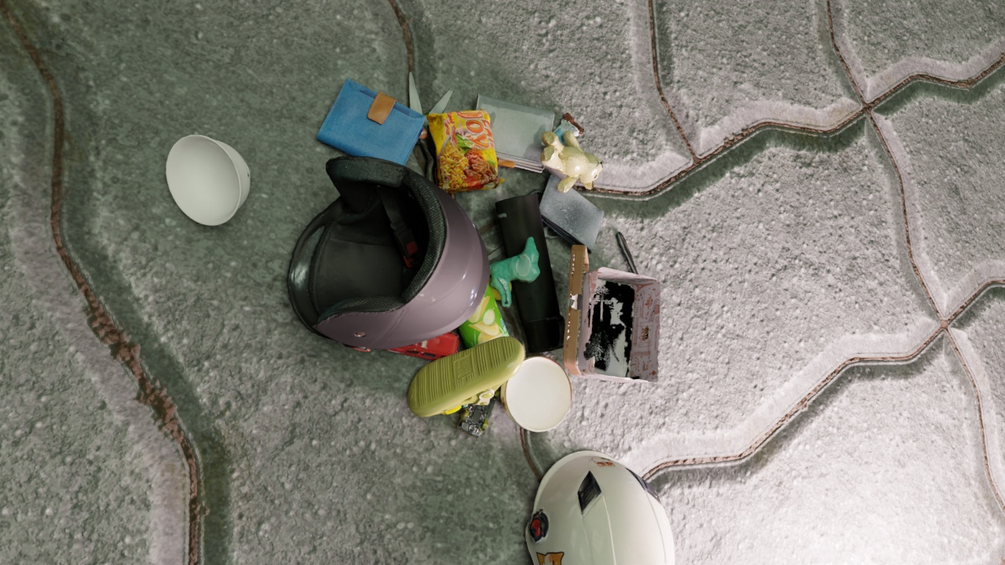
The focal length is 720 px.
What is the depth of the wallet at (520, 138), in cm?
116.6
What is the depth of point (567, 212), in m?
1.180
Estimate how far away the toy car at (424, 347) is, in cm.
105.7
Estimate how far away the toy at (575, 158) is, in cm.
116.5
